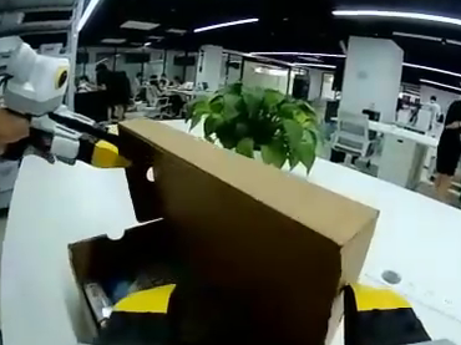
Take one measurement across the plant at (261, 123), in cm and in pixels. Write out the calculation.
True size ≈ 34.3 cm
Edges: (196, 101), (317, 143)
Size in pixels = sqrt((317 - 196)^2 + (143 - 101)^2) = 128 px
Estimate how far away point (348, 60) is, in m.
5.161
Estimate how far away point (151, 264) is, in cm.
34.9
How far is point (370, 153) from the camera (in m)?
3.252
